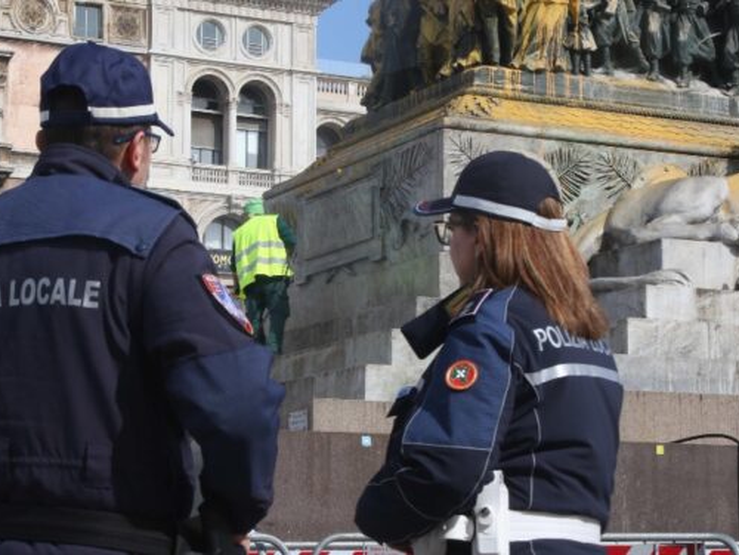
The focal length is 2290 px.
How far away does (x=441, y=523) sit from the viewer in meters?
5.02

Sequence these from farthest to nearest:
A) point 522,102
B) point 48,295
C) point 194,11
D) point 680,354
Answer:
point 194,11 > point 522,102 > point 680,354 > point 48,295

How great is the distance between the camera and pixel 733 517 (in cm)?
1084

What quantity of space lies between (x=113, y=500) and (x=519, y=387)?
3.62ft

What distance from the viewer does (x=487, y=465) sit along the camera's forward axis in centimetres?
496

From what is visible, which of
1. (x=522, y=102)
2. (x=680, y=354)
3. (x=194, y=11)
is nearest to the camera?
(x=680, y=354)

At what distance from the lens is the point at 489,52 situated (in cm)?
1469

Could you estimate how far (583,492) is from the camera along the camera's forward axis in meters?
5.12

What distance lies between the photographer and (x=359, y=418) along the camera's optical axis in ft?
37.8

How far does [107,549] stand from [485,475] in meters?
0.96

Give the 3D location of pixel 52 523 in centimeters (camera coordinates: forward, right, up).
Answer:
(436, -60, -47)

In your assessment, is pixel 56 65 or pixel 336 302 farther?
pixel 336 302

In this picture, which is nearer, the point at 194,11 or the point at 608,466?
the point at 608,466

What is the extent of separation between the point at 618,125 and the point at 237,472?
34.2ft

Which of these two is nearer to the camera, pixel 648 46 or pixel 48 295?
pixel 48 295

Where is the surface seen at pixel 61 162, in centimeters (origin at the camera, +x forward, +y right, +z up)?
(474, -63, 24)

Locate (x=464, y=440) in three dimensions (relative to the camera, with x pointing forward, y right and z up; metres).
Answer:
(4.95, 0.21, -0.35)

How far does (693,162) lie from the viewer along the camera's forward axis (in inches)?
572

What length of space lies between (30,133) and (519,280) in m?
58.2

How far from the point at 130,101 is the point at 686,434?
23.3 ft

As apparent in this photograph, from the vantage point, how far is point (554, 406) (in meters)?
5.13

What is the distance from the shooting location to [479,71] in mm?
14388

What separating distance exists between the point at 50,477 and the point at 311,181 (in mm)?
11594
